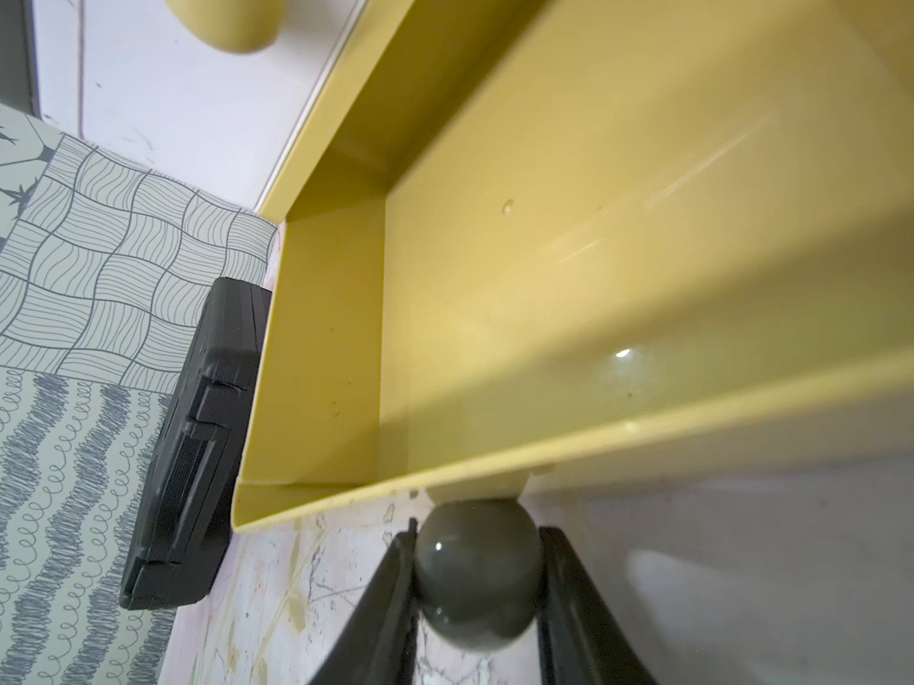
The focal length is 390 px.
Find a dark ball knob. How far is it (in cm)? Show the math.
Position in the image: (477, 539)
Endpoints: (417, 578), (541, 573)
Apparent span = √((541 - 417)² + (578 - 573)²) = 124 px
Real span ≈ 2.4 cm
Depth = focal length × real span / apparent span = 390 × 2.4 / 124 = 7.5 cm
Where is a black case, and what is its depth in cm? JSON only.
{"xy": [180, 537], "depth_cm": 31.8}
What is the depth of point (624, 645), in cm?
6.2
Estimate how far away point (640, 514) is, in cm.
9.2
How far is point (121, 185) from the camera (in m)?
0.52
